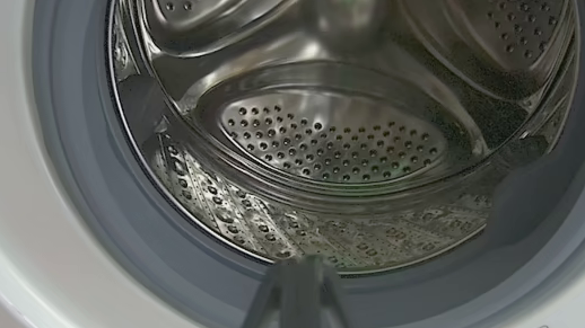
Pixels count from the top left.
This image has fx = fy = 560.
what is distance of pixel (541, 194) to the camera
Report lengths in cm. 35.0cm.
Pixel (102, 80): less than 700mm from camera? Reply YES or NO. YES.
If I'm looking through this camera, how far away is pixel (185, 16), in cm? 68.7cm.
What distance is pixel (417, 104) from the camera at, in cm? 69.6cm.
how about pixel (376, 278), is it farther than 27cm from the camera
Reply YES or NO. YES.
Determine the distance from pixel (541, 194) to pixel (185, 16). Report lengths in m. 0.479m.
